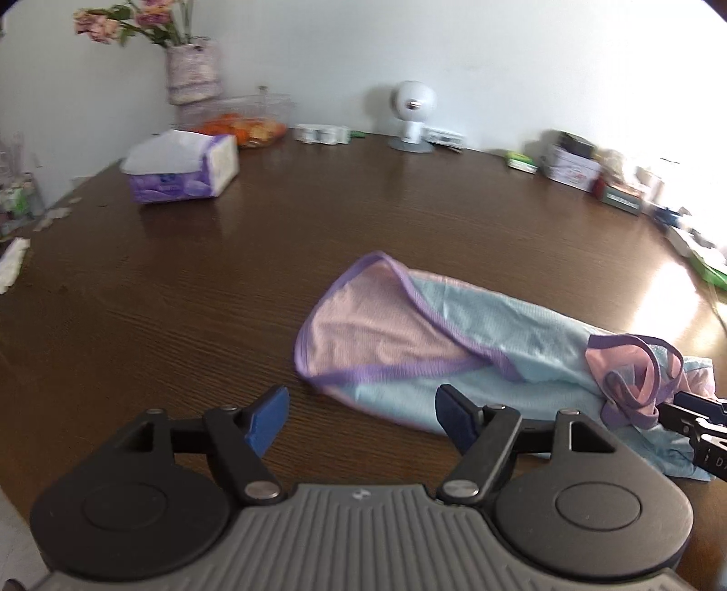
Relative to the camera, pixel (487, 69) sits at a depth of 505 mm.
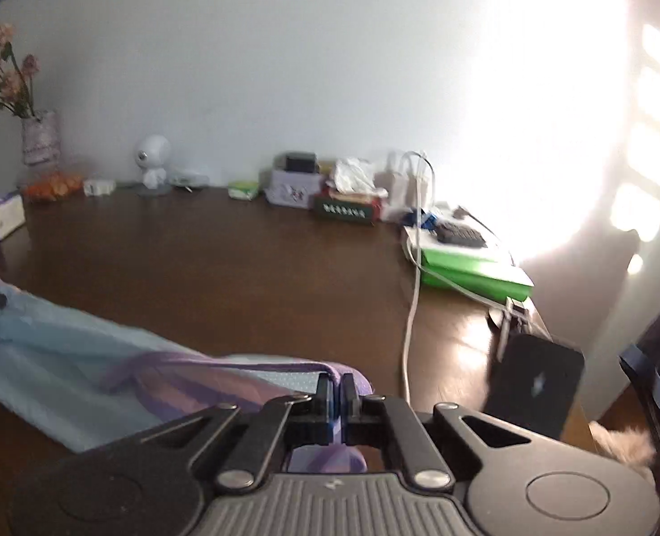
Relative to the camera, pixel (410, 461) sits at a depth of 57 mm.
